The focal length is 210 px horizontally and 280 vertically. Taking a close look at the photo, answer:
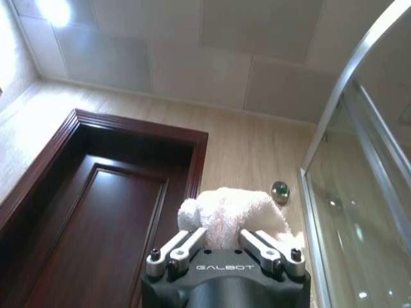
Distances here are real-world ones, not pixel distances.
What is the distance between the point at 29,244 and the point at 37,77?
3.269 feet

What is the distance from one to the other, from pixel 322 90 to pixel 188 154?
2.840ft

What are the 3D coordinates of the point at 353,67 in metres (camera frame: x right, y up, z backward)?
(0.572, 0.257, -0.813)

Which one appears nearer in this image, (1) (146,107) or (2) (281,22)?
(2) (281,22)

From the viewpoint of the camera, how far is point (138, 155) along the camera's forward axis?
4.274 ft

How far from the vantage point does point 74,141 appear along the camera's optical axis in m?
1.251

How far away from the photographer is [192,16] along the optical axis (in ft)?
3.796

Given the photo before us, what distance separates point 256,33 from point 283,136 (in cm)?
49.9

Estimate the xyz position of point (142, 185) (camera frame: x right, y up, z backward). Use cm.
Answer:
(-37.7, -13.0, -120.0)

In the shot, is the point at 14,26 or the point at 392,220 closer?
the point at 392,220

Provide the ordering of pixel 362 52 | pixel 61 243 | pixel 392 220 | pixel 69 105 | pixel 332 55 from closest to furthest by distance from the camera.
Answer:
pixel 392 220
pixel 362 52
pixel 61 243
pixel 332 55
pixel 69 105

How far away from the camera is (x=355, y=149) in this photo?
771 mm

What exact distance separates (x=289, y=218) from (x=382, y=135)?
480mm

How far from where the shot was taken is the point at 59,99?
1414mm

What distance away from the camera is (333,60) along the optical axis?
1170 mm

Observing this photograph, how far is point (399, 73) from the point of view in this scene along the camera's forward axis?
1113mm

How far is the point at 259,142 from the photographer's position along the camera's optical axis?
1.295 metres

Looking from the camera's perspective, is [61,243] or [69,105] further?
[69,105]

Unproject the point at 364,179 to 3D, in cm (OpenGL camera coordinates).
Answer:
(54.2, -6.2, -71.8)

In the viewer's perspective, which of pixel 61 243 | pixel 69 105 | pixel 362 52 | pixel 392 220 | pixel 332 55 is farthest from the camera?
pixel 69 105

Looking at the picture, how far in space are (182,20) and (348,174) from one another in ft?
3.298

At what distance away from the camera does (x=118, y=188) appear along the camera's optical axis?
1179mm

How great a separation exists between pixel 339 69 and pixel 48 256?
165.8cm
